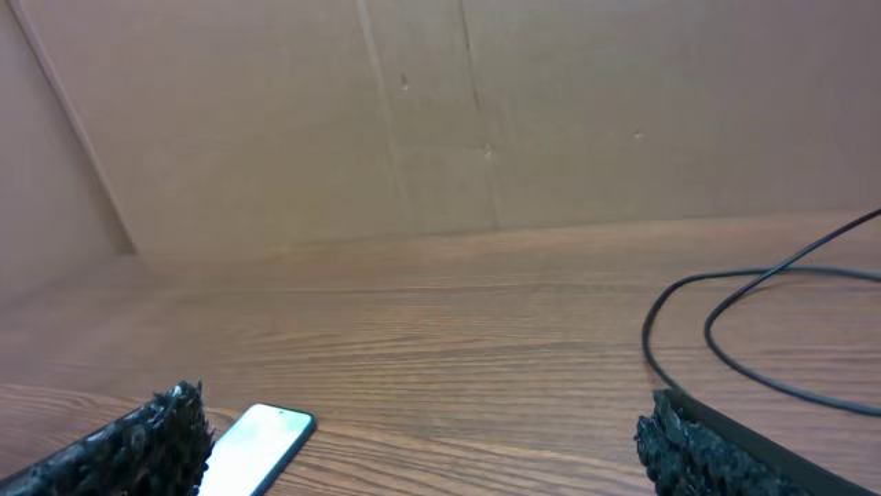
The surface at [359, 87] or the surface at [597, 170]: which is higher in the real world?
the surface at [359, 87]
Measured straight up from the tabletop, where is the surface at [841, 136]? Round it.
about 0.08 m
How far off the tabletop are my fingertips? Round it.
about 0.19 m
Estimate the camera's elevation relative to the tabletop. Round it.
about 0.26 m
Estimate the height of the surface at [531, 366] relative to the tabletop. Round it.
about 0.00 m
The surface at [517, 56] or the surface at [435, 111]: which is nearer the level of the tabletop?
the surface at [435, 111]
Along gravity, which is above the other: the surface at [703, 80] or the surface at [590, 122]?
the surface at [703, 80]
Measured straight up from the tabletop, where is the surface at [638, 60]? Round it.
about 0.20 m
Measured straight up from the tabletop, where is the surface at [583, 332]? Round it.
about 0.00 m
